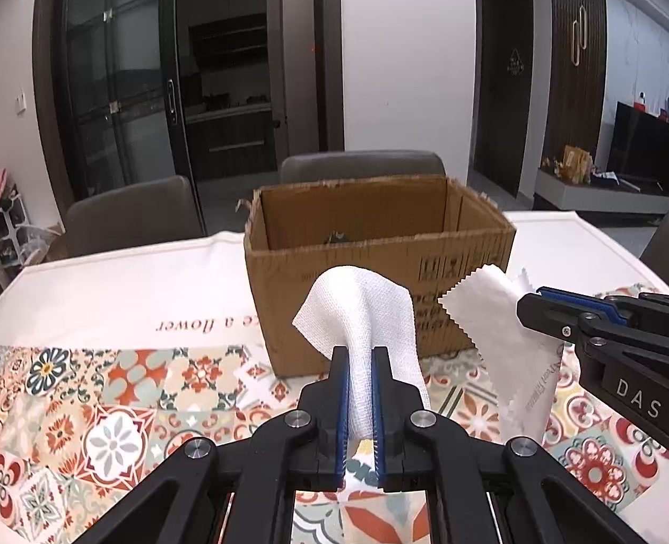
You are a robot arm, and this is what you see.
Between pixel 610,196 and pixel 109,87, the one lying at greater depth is pixel 610,196.
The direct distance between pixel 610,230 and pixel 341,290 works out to 3.1 m.
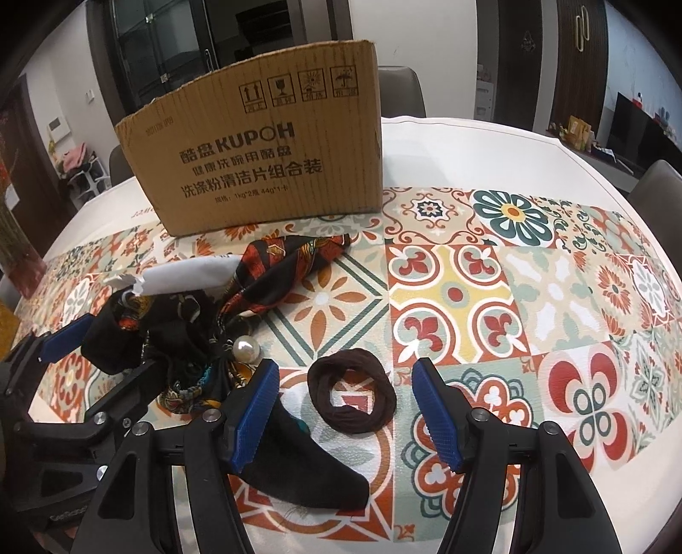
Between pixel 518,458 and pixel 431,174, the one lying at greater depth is pixel 431,174.
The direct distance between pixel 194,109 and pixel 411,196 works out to 0.2 m.
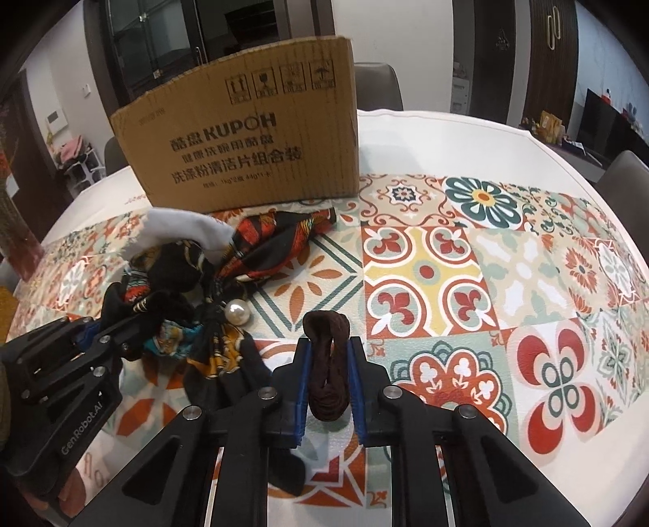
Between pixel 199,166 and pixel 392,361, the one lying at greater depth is pixel 199,166.
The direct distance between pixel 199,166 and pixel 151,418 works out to 0.2 m.
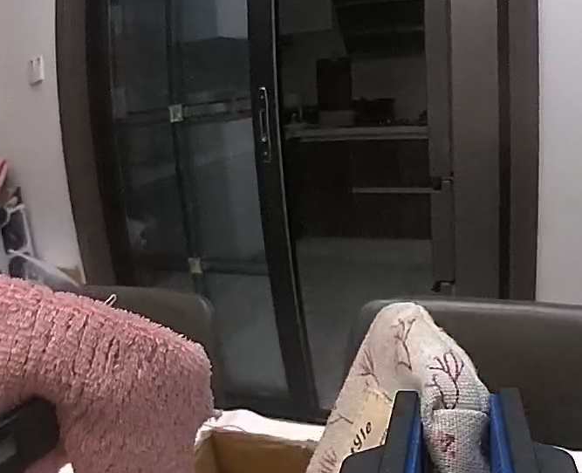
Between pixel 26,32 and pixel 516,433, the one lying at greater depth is pixel 26,32.
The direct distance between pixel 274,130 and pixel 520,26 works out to 0.7 m.
